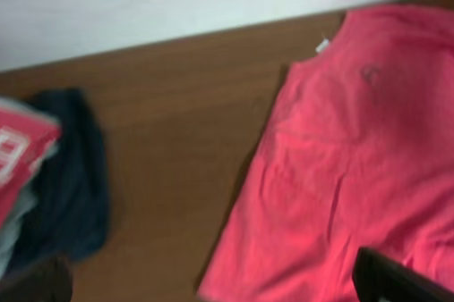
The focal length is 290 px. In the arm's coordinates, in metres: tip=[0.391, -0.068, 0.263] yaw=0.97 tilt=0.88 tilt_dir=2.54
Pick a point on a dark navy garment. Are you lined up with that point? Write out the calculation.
Dark navy garment: at (65, 223)
Spot straight below the gripper: (211, 285)
Error right in the image ≈ -0.169 m
Error up in the image ≈ 0.062 m
Image right, in the arm's axes = (cos(yaw), sin(yaw)) = (cos(0.97), sin(0.97)) = (0.565, 0.825)
Image up, in the arm's axes = (-sin(yaw), cos(yaw)) = (-0.825, 0.565)
Move = error right * image right + error up * image up = -0.169 * (0.565, 0.825) + 0.062 * (-0.825, 0.565) = (-0.147, -0.104) m
New position = tip + move = (0.391, -0.068) + (-0.147, -0.104) = (0.244, -0.172) m
Length of the move = sqrt((-0.147)^2 + (-0.104)^2) = 0.180 m
Lined up (within 0.02 m)? 0.180 >= 0.02, so no
